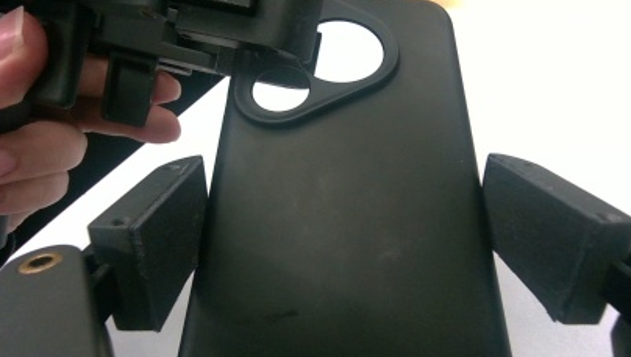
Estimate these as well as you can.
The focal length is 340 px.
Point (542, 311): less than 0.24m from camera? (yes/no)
yes

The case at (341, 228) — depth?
0.081m

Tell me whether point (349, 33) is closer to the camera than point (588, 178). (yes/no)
yes

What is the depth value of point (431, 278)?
0.076m

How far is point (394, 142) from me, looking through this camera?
0.090m

